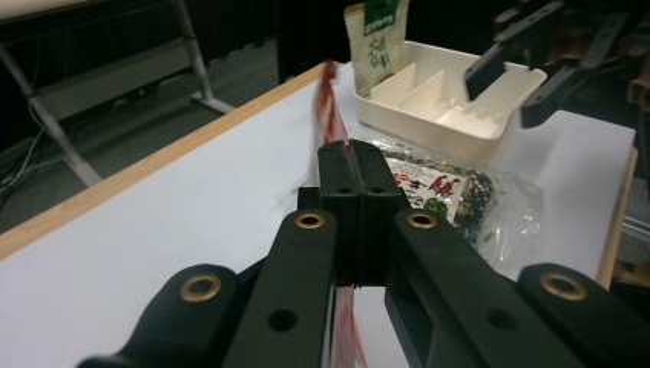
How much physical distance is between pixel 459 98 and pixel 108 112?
215.1 cm

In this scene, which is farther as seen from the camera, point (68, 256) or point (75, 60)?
point (75, 60)

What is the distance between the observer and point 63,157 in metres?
1.659

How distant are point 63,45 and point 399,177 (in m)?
1.939

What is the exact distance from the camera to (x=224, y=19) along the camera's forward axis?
2.408 metres

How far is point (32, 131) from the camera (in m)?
1.740

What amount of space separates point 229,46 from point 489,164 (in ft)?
8.259

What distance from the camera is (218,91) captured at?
2.166 m

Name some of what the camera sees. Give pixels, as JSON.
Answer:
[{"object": "packet", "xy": [331, 103]}]

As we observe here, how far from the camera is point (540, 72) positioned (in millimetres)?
445

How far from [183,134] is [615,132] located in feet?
5.859

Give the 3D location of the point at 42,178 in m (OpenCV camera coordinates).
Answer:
(-1.344, -0.028, 1.567)

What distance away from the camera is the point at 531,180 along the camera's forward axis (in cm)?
42.2

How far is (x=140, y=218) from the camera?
0.403 metres

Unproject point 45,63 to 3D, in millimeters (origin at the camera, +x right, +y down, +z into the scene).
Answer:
(-1329, -575, 1569)

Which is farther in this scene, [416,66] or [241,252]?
[416,66]

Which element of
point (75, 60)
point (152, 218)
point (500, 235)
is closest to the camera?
point (500, 235)

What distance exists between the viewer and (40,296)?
0.329m
